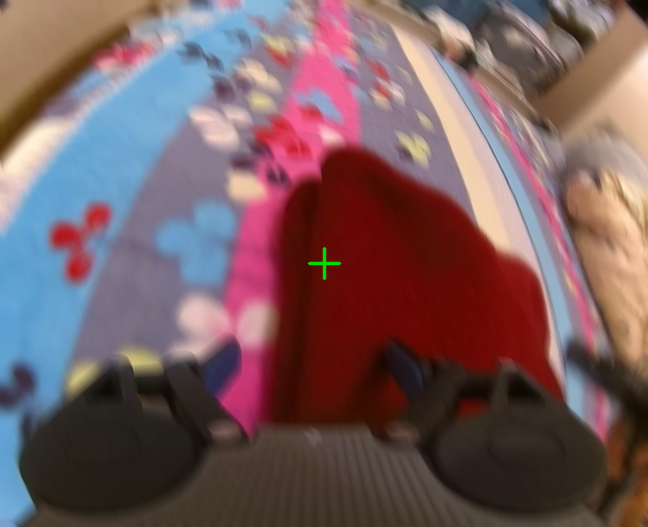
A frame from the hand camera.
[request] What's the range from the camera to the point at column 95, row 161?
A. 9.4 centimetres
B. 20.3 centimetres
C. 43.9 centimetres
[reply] B
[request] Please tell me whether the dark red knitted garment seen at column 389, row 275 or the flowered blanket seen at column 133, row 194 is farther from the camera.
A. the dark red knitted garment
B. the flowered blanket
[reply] B
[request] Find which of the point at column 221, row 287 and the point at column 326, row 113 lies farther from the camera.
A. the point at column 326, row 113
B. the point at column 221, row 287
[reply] A
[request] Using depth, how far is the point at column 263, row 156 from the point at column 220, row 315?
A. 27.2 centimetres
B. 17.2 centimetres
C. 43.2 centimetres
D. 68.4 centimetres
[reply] B
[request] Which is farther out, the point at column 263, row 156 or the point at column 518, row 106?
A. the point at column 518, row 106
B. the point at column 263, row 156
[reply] A
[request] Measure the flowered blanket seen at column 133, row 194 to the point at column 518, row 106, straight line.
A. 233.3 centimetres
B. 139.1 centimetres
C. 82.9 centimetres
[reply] A
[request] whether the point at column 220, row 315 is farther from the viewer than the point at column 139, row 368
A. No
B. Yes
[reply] B
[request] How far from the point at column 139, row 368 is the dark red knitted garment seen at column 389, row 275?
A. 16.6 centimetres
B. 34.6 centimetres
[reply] A
